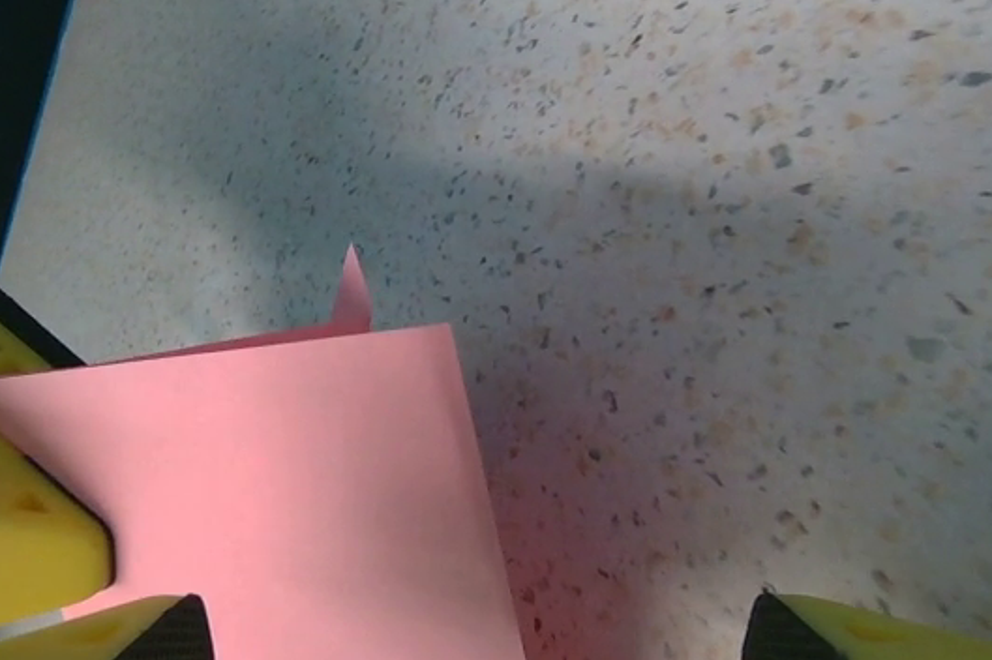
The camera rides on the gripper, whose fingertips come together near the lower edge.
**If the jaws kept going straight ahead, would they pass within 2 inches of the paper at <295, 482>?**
Yes

